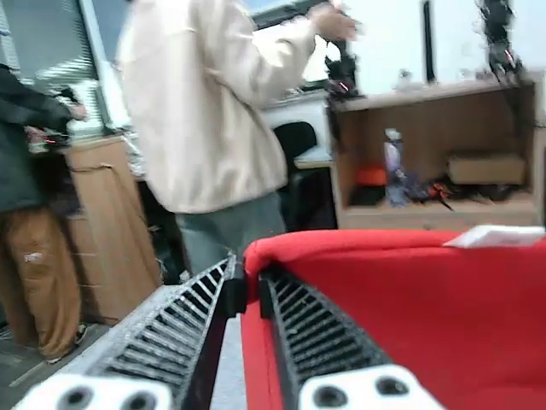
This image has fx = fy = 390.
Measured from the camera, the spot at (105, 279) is 171.7 cm away.
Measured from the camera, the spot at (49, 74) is 267.7 cm away.
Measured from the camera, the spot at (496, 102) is 101.2 cm away.
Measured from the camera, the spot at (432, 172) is 114.1 cm away.
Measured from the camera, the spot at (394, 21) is 170.5 cm away.
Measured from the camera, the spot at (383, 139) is 118.4 cm away.
